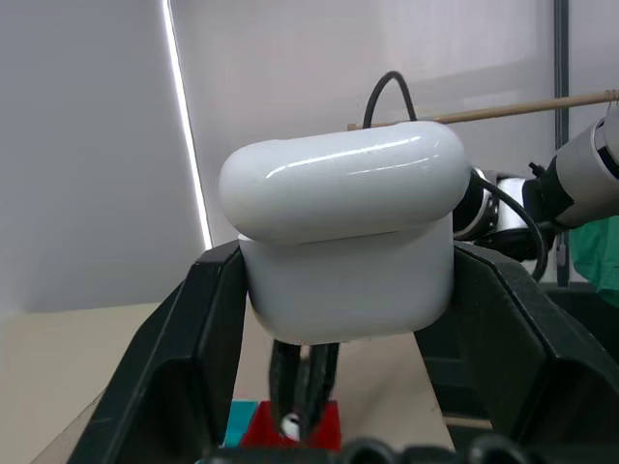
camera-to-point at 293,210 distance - 76 mm
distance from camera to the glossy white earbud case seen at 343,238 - 86 mm
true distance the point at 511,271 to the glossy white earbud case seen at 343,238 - 35 mm
